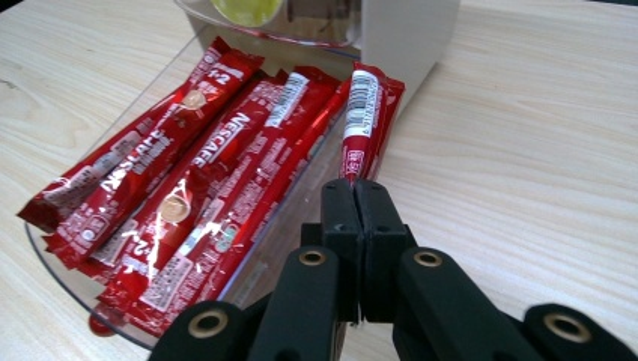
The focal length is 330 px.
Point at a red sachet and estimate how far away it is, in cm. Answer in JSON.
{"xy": [89, 226], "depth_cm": 15.4}
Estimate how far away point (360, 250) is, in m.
0.076
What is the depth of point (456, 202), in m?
0.210
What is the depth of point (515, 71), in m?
0.272
